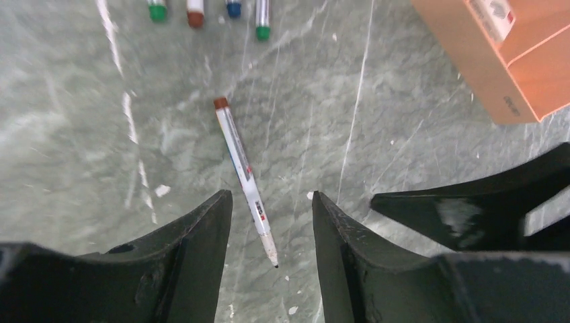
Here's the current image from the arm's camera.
Looking at this photo, which direction (right or left) should the gripper shift to avoid the green cap at [262, 30]? right
Robot gripper question: is the small red plastic cap at [195, 16] within 6.7 centimeters of the fingertips in a straight line? Yes or no? no
